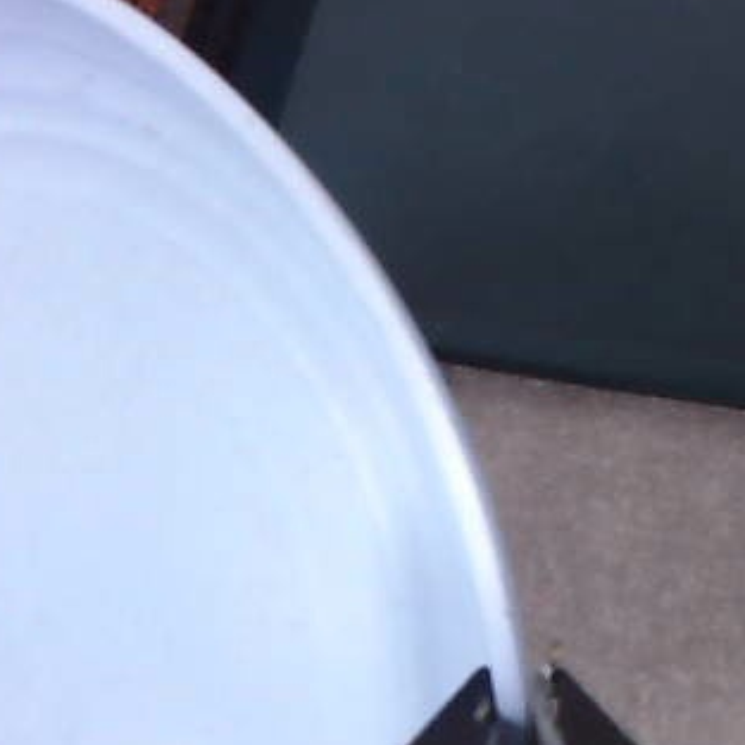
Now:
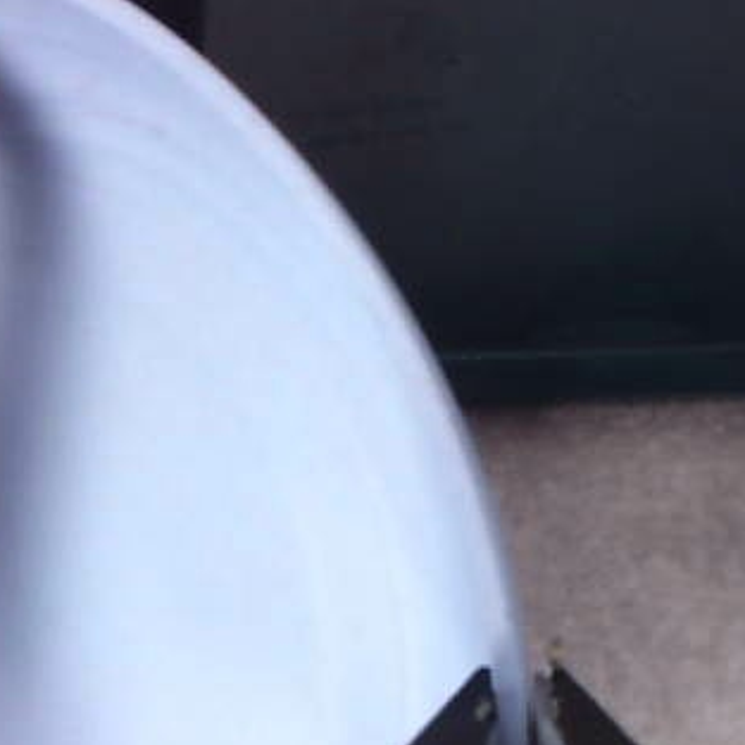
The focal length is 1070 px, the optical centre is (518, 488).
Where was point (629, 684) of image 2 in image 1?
[550, 587]
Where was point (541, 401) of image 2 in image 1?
[531, 370]
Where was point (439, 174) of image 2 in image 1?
[489, 198]
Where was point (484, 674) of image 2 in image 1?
on the gripper
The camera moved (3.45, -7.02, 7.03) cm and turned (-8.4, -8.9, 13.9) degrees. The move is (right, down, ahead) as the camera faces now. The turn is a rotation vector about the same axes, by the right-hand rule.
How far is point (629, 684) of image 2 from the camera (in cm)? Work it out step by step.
Same point in image 1: (550, 587)
Lens distortion: small
With the camera's turn undone = (550, 587) rotated by (8.4, 8.9, -13.9) degrees = (721, 400)
Parallax in y = 400 - 684 = -284 px
Pixels from centre = 400 - 488 = -88 px
Depth = (focal length × move down - pixels from centre × move ahead) / parallax = (1070 × (-7.02) - (-88) × 7.03) / (-284) = (-7511.4 - (-618.64)) / (-284) = -6892.76 / (-284) = 24.3 cm
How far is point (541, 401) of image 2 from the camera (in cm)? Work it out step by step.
Same point in image 1: (531, 370)
Lens distortion: small
With the camera's turn undone = (531, 370) rotated by (8.4, 8.9, -13.9) degrees = (651, 186)
Parallax in y = 186 - 401 = -215 px
Pixels from centre = 186 - 488 = -302 px
Depth = (focal length × move down - pixels from centre × move ahead) / parallax = (1070 × (-7.02) - (-302) × 7.03) / (-215) = (-7511.4 - (-2123.06)) / (-215) = -5388.34 / (-215) = 25.1 cm
